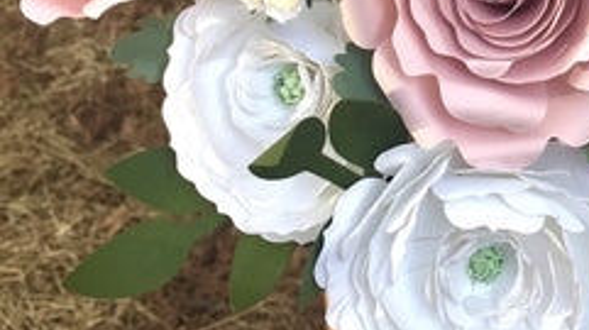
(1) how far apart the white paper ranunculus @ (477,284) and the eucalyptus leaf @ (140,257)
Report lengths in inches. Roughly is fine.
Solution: 5 in
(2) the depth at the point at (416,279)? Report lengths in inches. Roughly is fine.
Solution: 19 in
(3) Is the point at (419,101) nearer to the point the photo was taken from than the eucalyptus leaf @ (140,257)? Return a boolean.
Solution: true
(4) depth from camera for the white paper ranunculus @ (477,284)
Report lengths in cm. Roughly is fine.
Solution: 50 cm
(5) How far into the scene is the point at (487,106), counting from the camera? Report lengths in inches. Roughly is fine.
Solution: 18 in
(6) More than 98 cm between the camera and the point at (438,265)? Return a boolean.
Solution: false
